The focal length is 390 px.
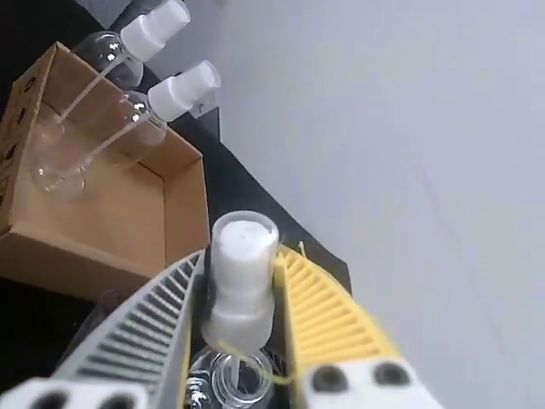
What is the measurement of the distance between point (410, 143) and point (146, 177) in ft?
2.614

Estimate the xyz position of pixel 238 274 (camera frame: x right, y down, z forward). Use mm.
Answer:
(-7, 22, 118)

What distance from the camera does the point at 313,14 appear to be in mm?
1387

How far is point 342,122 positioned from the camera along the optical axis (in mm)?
1153

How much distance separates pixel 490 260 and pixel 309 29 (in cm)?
97.6

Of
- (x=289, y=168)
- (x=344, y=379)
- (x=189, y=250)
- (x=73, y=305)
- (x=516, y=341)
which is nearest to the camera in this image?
(x=344, y=379)

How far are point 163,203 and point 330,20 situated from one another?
116.0cm

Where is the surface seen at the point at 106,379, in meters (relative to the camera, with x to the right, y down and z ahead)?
(-0.030, 0.034, 0.074)

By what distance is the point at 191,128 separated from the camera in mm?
545

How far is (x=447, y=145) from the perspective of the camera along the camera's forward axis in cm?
94.2

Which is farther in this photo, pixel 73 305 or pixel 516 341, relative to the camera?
pixel 516 341

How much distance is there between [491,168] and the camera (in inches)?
34.11

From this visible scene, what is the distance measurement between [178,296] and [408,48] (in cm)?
117.5

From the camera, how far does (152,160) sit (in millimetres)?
400

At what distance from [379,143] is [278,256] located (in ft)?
3.278

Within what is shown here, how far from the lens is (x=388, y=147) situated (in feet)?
3.402

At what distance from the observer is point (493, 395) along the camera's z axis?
2.447 ft

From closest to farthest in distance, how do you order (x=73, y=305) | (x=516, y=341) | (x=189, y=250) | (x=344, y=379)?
1. (x=344, y=379)
2. (x=73, y=305)
3. (x=189, y=250)
4. (x=516, y=341)

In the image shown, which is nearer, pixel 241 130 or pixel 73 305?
pixel 73 305

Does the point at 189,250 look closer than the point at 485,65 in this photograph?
Yes

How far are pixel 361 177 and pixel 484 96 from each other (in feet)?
1.130

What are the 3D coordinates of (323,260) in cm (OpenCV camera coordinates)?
(12.8, 12.4, 81.3)

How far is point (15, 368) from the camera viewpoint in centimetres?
21.3
